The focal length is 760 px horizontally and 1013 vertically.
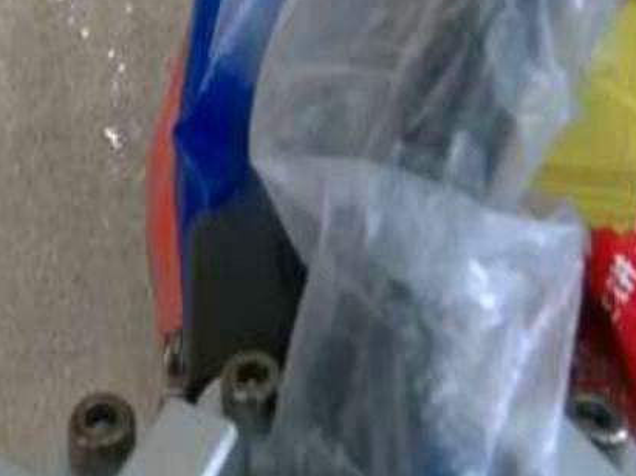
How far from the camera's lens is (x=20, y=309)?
0.375 metres

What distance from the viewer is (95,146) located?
39.5 cm

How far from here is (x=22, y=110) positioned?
1.250ft

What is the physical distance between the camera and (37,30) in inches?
15.22

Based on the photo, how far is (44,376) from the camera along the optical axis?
0.381 m

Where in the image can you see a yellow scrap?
[608, 102]
